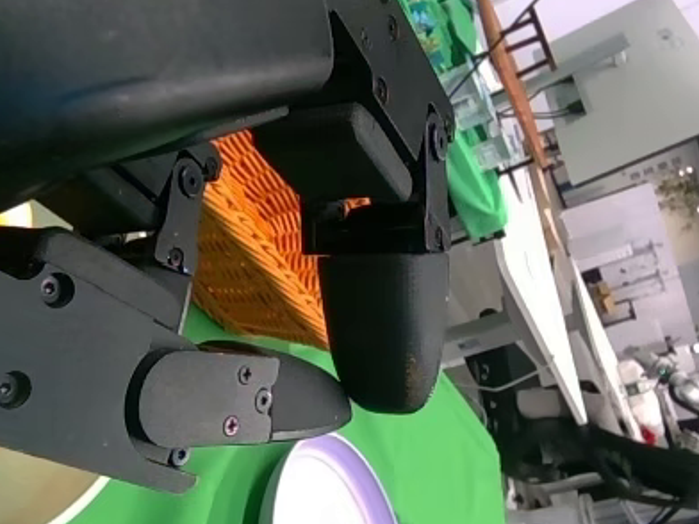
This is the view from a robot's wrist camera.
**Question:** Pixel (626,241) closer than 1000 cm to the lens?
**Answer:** yes

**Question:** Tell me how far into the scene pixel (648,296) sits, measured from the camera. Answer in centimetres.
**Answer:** 511.0 cm from the camera.

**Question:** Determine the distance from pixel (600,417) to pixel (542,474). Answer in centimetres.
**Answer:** I get 32.5 cm.

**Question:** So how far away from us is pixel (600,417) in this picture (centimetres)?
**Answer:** Roughly 205.6 cm from the viewpoint.

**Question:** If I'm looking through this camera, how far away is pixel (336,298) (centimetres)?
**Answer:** Close to 14.3 cm.

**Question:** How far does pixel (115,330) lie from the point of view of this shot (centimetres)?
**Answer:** I'd estimate 9.5 cm.

